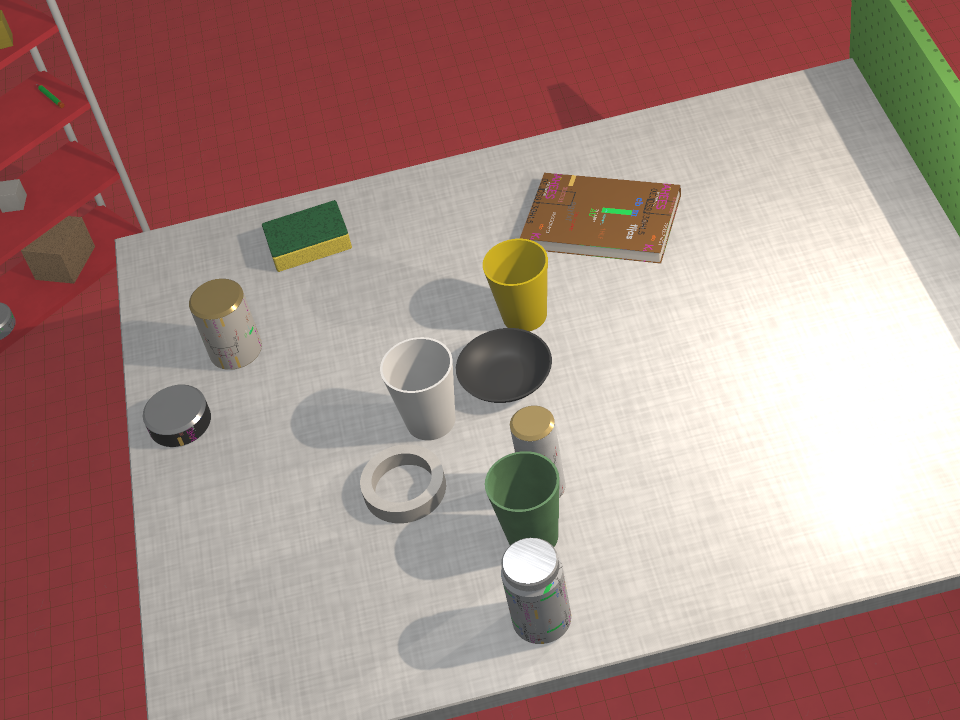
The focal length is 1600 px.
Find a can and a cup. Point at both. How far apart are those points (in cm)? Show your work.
Can: at (225, 323), depth ≈ 210.8 cm
Cup: at (518, 282), depth ≈ 216.3 cm
Offset in the image plane ≈ 39.2 cm
Depth offset = 216.3 - 210.8 = 5.5 cm
Straight-line distance = √(offset in the image plane² + depth offset²) = √(39.2² + 5.5²) = 39.6 cm
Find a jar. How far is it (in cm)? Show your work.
Location: (535, 590)
Edges: (506, 597), (565, 584)
Size in the image = √((565 - 506)² + (597 - 584)²) = 60 px
Real size ≈ 6.7 cm
Distance = focal length · real size / size in the image = 1600 · 6.7 / 60 = 178.7 cm
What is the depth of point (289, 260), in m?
2.281
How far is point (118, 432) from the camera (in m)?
3.024
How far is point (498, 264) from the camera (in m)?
2.131
